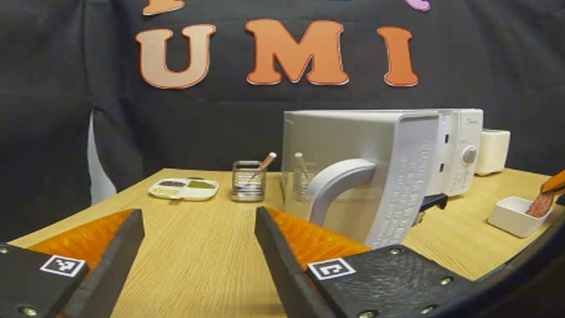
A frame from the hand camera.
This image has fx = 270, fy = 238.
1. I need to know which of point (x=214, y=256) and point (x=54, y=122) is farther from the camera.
point (x=54, y=122)
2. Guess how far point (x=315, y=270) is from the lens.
3.4 inches
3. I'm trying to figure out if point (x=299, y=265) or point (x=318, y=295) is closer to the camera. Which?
point (x=318, y=295)
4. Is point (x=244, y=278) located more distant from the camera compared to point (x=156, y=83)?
no
